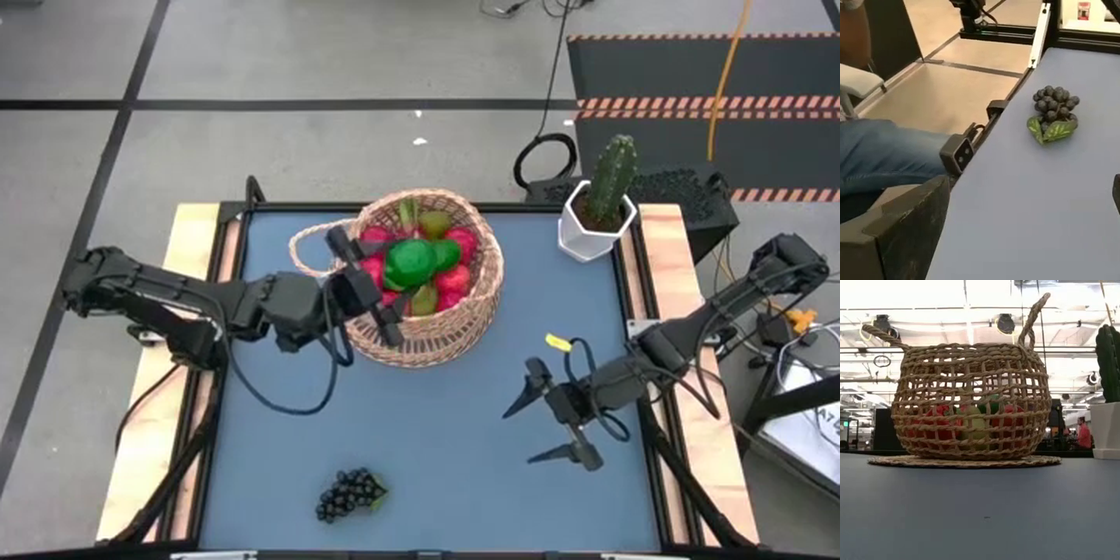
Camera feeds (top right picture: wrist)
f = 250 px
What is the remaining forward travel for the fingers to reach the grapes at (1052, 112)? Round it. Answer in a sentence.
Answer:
The forward distance from the fingertips along the tool axis to the grapes at (1052, 112) is 29 cm.
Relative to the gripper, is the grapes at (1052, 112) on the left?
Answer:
No
